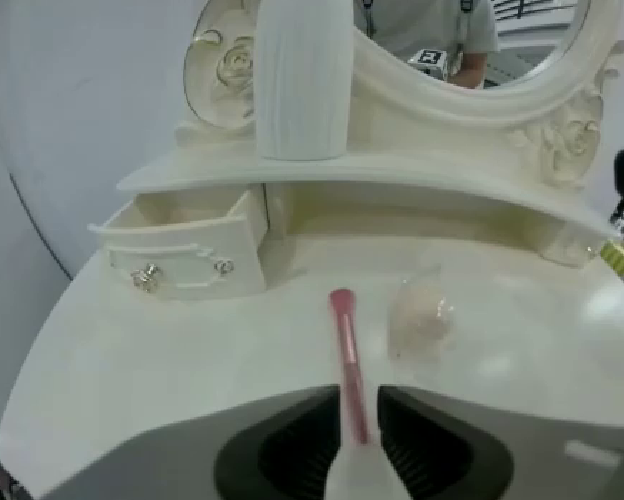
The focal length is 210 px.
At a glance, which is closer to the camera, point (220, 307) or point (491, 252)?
point (220, 307)

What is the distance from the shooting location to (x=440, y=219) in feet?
0.938

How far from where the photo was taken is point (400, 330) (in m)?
0.153

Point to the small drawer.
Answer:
[180,256]

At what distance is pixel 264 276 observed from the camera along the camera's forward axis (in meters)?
0.210

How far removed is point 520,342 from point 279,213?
0.281 metres

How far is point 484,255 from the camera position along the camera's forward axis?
0.223 metres

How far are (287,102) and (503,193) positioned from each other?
9.07 inches

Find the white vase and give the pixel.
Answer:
(304, 45)

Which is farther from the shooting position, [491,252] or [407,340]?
[491,252]

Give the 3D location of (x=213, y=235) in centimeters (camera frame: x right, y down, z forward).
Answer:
(-7.0, -1.1, 15.2)

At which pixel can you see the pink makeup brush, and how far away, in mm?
[347,345], 148 mm

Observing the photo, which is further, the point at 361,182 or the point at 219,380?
the point at 361,182

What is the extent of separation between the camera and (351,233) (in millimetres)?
261

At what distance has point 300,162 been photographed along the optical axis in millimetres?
194

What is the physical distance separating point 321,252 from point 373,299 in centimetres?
8.0

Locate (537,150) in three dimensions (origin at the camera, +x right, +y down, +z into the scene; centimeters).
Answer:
(34.9, -17.9, 22.1)

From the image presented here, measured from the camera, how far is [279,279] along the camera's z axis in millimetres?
207

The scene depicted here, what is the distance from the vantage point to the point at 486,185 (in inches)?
7.07

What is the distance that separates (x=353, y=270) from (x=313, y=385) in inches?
4.58
